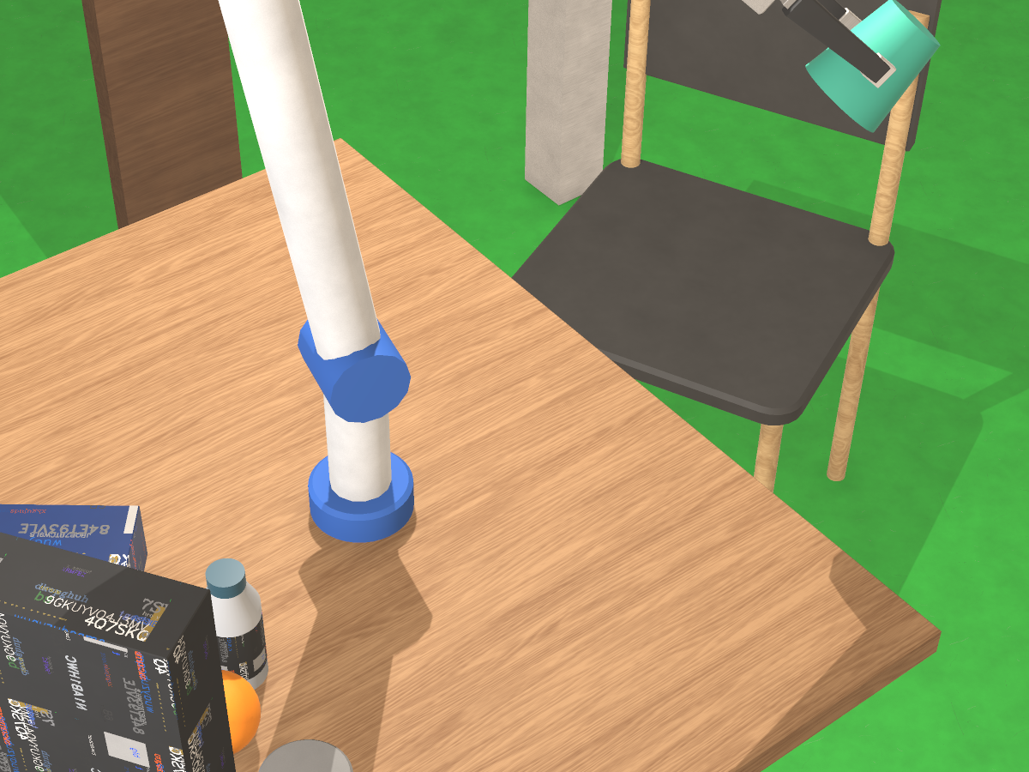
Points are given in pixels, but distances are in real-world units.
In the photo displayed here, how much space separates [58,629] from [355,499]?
469mm

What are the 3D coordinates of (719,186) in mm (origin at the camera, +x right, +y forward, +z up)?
(293, 2694, 286)

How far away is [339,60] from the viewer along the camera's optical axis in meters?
3.771

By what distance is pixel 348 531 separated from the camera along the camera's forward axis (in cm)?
160.5

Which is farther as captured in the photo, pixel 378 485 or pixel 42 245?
pixel 42 245

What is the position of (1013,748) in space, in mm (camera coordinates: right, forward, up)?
(672, 2532, -488)

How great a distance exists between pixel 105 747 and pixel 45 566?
0.131 m

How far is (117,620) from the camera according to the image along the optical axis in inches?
45.99

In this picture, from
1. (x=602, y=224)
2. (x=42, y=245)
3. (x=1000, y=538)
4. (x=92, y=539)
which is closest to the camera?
(x=92, y=539)

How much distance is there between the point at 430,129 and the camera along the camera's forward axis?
11.793ft

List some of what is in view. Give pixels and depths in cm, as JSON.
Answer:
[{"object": "cup", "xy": [892, 44], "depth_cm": 153.9}]

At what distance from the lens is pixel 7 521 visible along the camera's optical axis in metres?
1.550

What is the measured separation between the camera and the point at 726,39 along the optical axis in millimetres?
2527

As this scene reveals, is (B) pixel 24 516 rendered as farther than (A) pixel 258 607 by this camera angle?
Yes

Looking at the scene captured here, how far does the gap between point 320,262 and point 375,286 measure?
45.5 centimetres

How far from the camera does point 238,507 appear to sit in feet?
5.407

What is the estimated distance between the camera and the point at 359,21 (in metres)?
3.880

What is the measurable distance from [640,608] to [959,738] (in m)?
1.133
